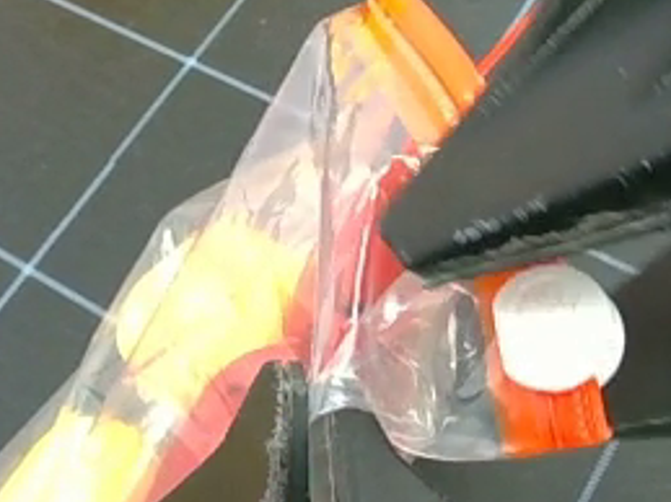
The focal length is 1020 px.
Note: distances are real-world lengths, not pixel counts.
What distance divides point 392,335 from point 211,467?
34mm

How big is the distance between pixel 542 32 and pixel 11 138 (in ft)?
1.098

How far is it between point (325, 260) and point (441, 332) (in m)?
0.020

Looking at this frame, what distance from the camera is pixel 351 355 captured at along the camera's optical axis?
0.425ft

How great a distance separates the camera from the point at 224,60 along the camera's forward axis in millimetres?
420

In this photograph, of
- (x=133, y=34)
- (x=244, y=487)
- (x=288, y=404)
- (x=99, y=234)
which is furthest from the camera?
(x=133, y=34)

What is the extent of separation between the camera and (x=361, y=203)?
0.441ft

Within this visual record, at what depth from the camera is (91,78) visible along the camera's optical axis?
0.423 metres

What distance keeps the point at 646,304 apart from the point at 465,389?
29 mm

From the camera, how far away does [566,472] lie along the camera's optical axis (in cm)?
32.7

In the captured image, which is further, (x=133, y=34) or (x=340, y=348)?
(x=133, y=34)

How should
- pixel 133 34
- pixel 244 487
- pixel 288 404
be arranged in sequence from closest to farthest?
1. pixel 244 487
2. pixel 288 404
3. pixel 133 34

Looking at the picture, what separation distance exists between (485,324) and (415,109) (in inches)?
1.23

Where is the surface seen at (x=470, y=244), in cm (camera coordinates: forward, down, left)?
(11.2, -0.1, -1.5)

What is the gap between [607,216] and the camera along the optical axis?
0.337 feet

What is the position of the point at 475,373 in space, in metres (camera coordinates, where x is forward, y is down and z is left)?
(0.127, 0.015, -0.017)

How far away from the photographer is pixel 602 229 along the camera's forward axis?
0.343 ft

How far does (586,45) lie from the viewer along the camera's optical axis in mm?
114

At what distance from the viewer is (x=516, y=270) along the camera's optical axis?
0.394 feet

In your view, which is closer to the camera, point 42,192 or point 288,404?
point 288,404

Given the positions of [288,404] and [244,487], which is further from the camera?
[288,404]

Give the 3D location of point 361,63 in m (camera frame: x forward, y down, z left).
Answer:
(0.141, -0.026, -0.004)
